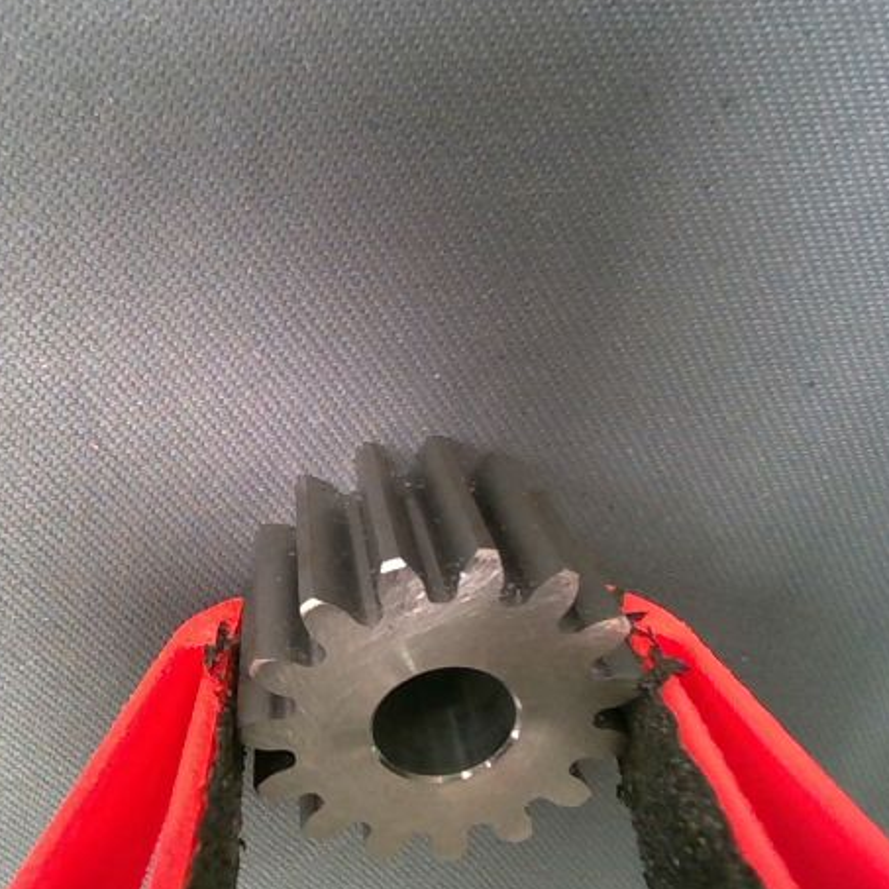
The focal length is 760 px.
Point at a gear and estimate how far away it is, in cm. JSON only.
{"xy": [403, 674], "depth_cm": 7.3}
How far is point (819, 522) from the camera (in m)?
0.108
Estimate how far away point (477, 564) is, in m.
0.070
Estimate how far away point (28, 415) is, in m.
0.088
